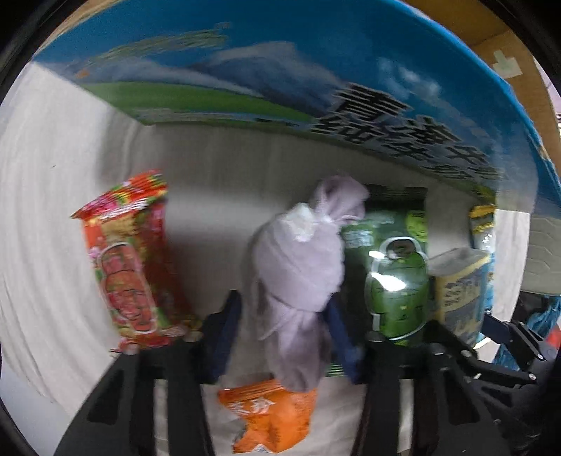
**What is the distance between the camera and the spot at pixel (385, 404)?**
~1.6 inches

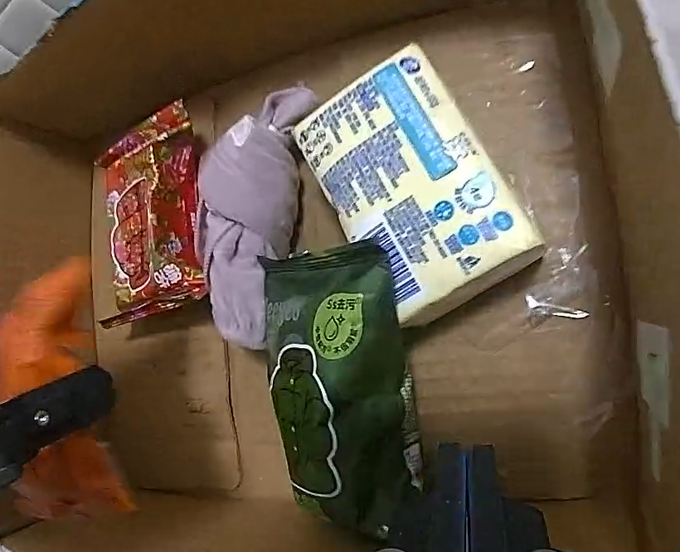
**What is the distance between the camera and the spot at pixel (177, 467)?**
~10.9 inches

